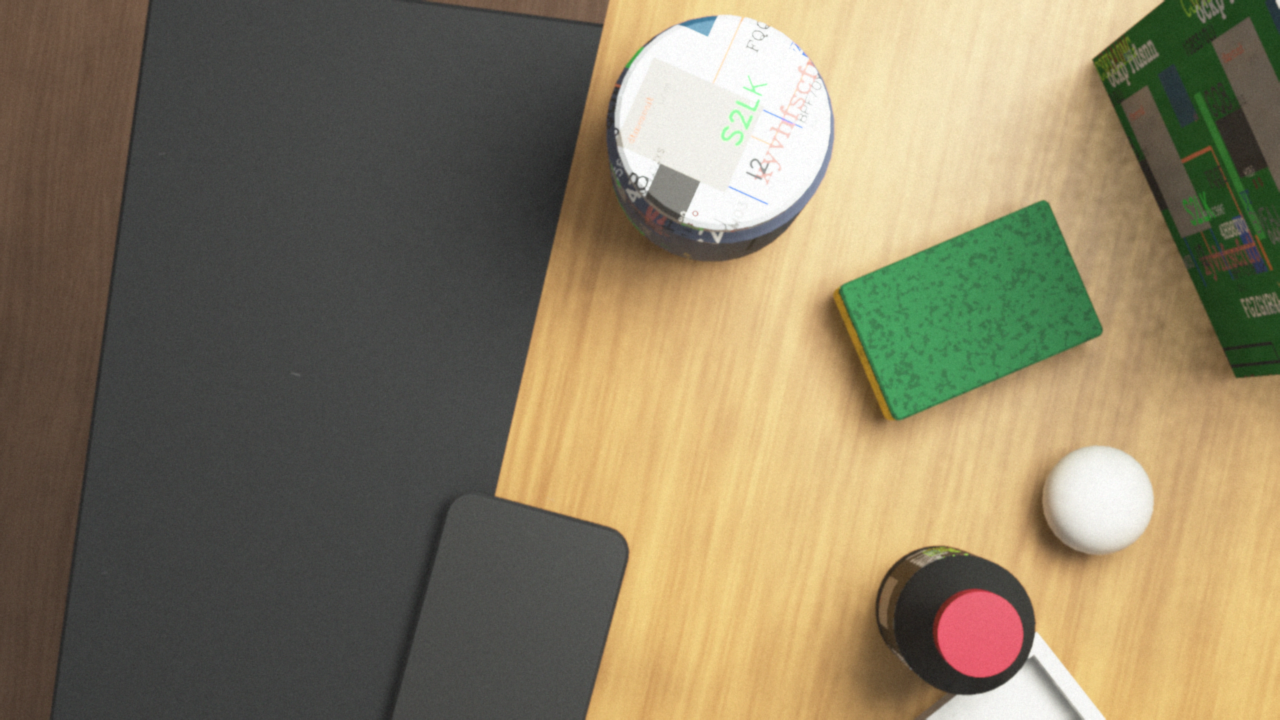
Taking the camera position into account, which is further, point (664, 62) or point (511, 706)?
point (511, 706)

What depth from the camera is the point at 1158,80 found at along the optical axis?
2.717ft

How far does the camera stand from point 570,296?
2.963 feet

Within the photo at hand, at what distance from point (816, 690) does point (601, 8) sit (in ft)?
3.362

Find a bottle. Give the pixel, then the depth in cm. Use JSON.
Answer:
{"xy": [956, 619], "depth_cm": 79.0}

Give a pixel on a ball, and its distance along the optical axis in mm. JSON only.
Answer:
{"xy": [1098, 500], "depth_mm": 858}

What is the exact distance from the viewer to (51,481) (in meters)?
1.816

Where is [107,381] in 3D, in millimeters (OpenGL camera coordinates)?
(-214, -9, -902)

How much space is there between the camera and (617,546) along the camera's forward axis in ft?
2.926

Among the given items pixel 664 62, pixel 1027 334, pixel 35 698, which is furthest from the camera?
pixel 35 698

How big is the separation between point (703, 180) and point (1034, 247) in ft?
0.513

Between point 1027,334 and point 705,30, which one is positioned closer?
point 705,30

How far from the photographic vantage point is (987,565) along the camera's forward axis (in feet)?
2.692

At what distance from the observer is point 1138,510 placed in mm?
862

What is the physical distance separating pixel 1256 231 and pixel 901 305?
142 millimetres

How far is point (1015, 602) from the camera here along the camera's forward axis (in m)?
0.812

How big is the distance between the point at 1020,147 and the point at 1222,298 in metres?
0.101

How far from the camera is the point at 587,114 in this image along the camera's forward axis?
2.970ft

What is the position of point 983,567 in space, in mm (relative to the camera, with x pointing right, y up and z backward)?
(125, -76, -819)
